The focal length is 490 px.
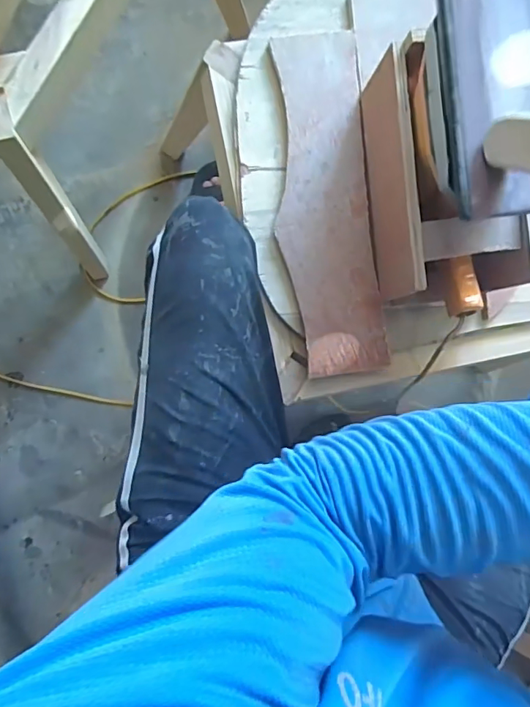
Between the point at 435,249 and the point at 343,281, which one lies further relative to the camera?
the point at 343,281

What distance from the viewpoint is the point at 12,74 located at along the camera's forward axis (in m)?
0.581

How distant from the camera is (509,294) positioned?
631 millimetres

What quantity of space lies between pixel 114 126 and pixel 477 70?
2.541 ft

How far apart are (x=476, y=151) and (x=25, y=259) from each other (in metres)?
0.867

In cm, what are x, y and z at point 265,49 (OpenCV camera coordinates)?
(0.0, -36.5, 58.8)

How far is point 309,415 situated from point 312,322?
0.465m

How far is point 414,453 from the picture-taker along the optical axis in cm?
23.6

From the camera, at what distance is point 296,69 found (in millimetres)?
583

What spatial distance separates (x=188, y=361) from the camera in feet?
1.449

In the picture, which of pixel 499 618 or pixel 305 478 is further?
pixel 499 618

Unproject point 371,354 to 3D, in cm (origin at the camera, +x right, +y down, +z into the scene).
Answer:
(12.9, 0.1, 59.4)

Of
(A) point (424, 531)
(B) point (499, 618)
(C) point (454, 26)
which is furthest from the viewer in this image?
(B) point (499, 618)

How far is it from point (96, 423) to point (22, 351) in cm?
19.9

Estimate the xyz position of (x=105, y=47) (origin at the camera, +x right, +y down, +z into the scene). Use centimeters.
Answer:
(-31.8, -61.0, 97.7)

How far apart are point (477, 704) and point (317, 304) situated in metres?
0.424

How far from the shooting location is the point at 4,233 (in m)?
0.963

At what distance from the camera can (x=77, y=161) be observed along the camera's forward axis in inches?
38.46

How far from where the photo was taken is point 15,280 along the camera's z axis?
0.949 metres

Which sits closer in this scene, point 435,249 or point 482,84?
point 482,84

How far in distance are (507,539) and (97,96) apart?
1.051 metres

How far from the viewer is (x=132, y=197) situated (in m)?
0.976

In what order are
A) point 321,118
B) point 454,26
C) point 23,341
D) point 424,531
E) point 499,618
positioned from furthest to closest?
point 23,341, point 321,118, point 499,618, point 454,26, point 424,531
